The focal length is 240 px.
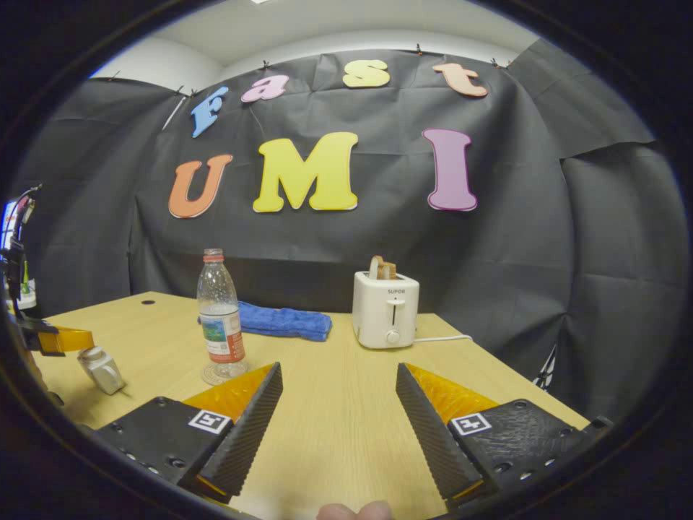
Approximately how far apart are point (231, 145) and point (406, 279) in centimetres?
87.1

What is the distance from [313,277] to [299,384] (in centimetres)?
40.9

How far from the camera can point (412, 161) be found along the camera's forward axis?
60.9cm

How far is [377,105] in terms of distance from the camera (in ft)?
2.127

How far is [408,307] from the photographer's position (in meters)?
0.428

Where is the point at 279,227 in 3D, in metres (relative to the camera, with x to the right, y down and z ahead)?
(-0.209, -0.114, 0.691)

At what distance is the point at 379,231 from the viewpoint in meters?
0.637

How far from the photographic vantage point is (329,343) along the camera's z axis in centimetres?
47.5

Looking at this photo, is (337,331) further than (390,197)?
No

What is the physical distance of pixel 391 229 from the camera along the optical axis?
0.630 m

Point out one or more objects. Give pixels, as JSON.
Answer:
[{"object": "small silvery teapot", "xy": [102, 370]}]

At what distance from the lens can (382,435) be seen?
0.624 feet

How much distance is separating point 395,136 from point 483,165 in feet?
0.950

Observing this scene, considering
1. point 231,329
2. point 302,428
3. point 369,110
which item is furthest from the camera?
point 369,110

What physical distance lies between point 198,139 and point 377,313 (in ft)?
3.755

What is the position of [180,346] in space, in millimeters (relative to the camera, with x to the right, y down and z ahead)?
(-343, 200, 355)

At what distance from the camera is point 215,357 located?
0.275m

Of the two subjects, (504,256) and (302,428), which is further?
(504,256)
